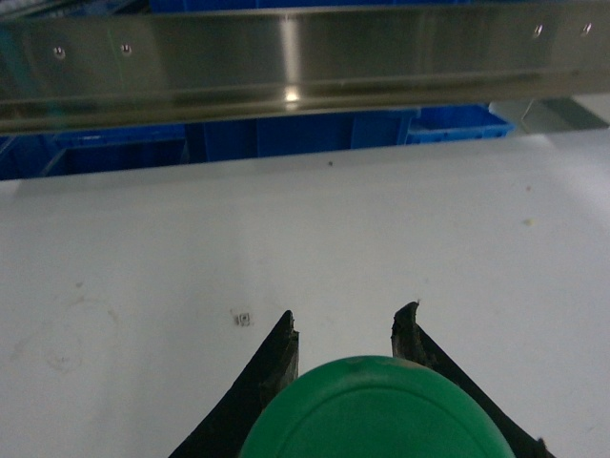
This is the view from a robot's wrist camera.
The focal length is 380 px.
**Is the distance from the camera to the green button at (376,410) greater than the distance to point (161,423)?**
Nope.

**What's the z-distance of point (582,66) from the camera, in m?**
0.421 m.

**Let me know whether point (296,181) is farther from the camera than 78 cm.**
Nope.

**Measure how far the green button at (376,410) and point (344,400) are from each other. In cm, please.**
0.6 cm.

